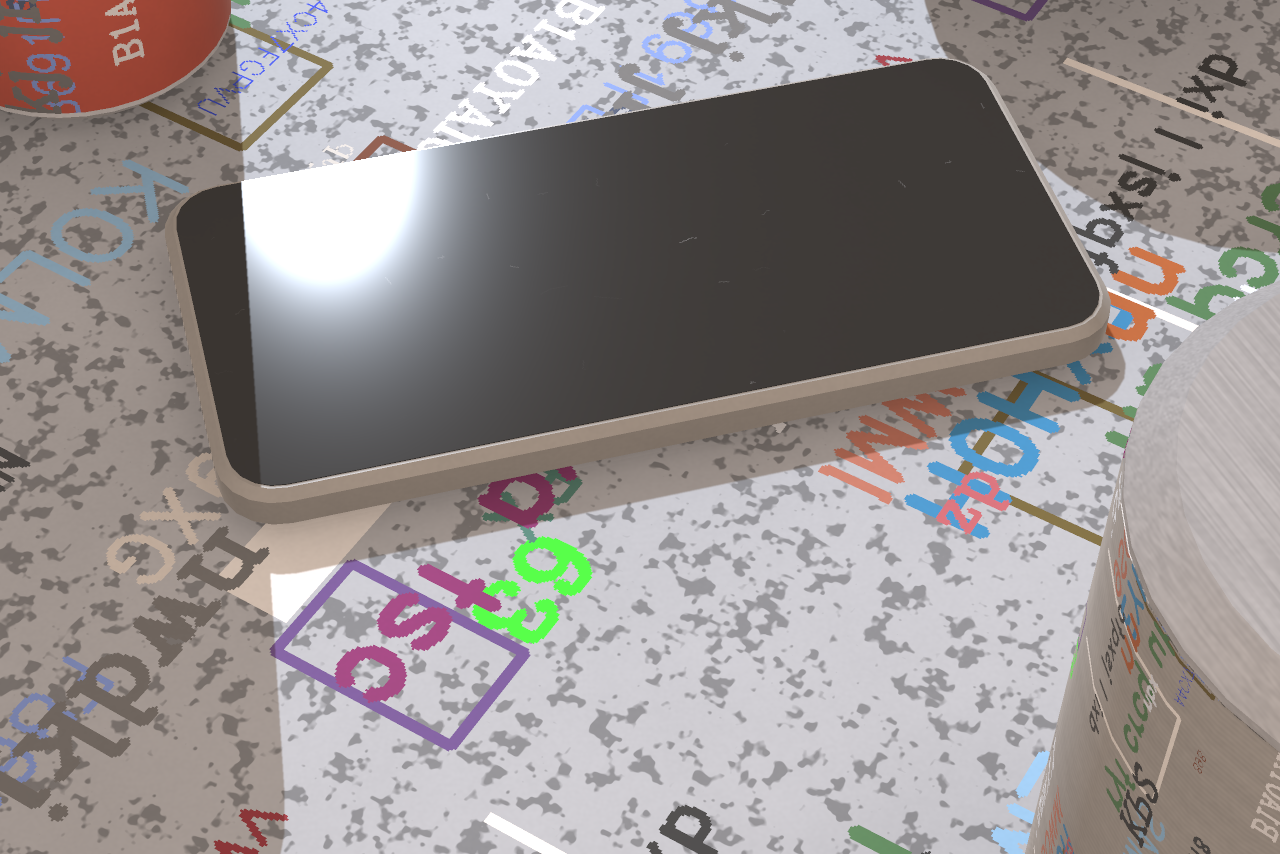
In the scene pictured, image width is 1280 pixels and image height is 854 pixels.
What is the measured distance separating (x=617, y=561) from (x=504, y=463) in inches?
0.89

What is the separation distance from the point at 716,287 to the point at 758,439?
26mm

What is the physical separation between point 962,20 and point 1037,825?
0.701ft

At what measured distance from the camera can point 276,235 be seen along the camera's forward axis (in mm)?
396

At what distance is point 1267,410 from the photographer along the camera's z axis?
0.222m

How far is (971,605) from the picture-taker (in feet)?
1.179

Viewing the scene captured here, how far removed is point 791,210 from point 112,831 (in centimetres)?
14.7

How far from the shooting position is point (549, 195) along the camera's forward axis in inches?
15.83

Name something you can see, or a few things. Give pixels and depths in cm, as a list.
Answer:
- phone (620, 286): 38.9 cm

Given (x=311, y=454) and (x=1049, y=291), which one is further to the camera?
(x=1049, y=291)

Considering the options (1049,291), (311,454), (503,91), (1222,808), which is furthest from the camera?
(503,91)

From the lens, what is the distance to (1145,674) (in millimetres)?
218

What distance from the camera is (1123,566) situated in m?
0.220

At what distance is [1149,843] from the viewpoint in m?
0.229

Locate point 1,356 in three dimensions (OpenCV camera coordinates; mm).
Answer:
(-100, -11, 389)

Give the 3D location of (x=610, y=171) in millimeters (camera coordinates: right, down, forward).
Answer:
(-5, -42, 406)

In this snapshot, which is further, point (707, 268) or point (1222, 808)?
point (707, 268)

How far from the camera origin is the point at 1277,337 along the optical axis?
22.8cm
